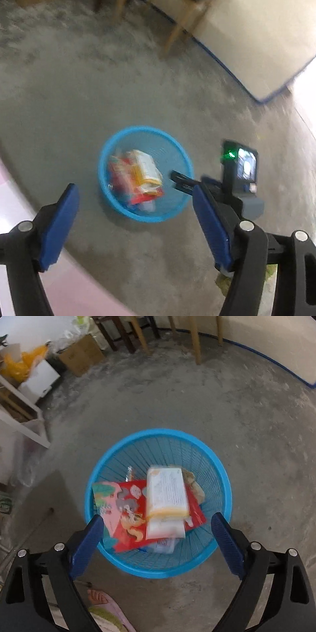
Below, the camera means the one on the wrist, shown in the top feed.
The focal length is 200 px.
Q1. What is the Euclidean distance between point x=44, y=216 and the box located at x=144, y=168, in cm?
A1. 51.5

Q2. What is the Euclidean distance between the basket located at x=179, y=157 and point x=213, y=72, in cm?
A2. 82.8

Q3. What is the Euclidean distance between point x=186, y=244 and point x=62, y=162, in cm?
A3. 52.9

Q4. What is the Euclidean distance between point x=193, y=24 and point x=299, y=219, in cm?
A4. 141.0

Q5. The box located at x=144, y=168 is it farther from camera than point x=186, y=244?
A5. No.

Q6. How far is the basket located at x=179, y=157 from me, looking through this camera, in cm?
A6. 57.5

